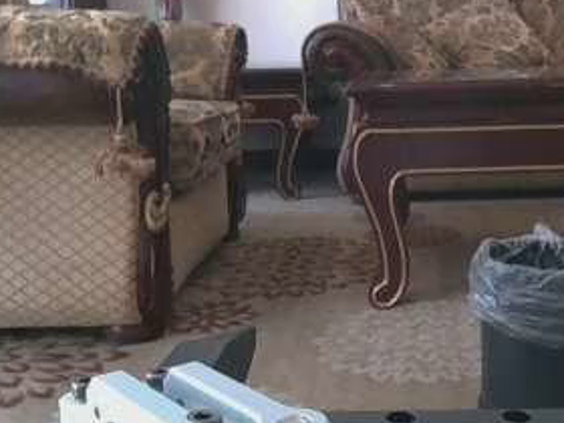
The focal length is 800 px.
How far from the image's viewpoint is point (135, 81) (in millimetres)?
1573

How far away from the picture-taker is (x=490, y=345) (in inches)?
47.61

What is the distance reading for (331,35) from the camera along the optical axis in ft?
9.149

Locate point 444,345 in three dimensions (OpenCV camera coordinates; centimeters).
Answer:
(32.5, 26.7, 157.5)

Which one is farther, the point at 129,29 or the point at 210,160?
the point at 210,160

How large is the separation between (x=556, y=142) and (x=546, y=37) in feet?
5.878

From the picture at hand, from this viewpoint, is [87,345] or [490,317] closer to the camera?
[490,317]

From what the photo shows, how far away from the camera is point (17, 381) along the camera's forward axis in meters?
1.556

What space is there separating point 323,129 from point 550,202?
113.5 centimetres

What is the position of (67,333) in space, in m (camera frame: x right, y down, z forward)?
(-0.446, 0.256, 1.786)

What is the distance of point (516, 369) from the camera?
1168 millimetres

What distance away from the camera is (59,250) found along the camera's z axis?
165.3 cm

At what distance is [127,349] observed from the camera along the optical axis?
66.47 inches

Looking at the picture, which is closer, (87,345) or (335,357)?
(335,357)

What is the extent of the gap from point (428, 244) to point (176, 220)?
827 millimetres

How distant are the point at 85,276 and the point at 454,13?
7.171ft

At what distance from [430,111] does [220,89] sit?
30.88 inches

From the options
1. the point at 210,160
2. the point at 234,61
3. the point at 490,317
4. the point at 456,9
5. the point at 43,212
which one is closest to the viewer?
the point at 490,317

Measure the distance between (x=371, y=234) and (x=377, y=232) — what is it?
0.695 metres

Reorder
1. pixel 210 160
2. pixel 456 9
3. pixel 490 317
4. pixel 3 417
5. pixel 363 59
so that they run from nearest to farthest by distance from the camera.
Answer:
pixel 490 317 → pixel 3 417 → pixel 210 160 → pixel 363 59 → pixel 456 9

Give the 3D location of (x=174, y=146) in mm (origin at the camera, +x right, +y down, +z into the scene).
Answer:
(-232, -146, 1804)

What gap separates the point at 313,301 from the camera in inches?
75.10

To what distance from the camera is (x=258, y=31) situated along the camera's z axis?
375.9cm
